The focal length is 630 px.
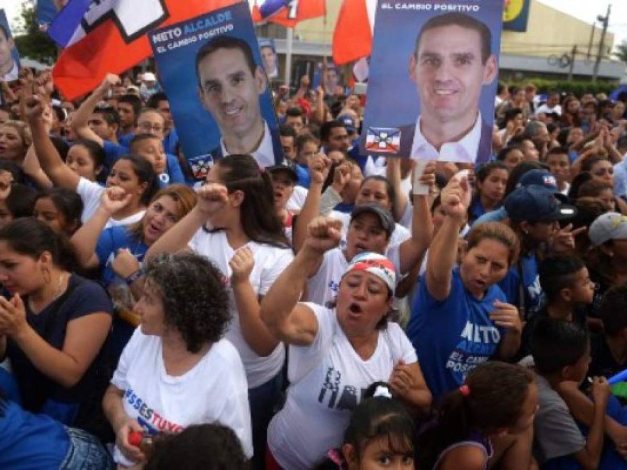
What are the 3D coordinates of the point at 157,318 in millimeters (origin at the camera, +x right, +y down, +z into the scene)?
(-556, 298, 2254)

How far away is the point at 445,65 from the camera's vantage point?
11.3ft

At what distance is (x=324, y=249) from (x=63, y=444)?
1149 millimetres

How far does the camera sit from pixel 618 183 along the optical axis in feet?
22.3

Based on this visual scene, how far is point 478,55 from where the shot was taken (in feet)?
11.2

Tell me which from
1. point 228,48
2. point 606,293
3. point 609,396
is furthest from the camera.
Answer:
point 228,48

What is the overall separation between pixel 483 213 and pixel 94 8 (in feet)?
12.2

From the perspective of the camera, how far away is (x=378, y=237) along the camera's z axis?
3.41m

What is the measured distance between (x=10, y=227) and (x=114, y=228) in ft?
2.96

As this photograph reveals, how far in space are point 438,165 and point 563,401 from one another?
3.43 meters

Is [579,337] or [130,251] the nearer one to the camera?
[579,337]

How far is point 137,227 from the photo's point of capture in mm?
3488

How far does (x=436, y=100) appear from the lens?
348 centimetres

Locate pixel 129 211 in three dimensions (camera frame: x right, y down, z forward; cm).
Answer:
(-112, -14, 385)

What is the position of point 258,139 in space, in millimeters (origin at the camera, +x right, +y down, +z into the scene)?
(-353, -611, 4066)

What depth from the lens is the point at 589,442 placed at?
267 cm

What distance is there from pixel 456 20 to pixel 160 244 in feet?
6.46

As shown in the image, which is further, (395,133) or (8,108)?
(8,108)

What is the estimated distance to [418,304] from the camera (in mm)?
2953

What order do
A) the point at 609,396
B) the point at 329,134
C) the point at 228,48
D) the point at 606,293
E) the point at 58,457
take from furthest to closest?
1. the point at 329,134
2. the point at 228,48
3. the point at 606,293
4. the point at 609,396
5. the point at 58,457

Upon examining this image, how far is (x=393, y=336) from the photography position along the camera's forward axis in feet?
8.53

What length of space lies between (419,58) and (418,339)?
1.57m

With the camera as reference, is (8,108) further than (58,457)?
Yes
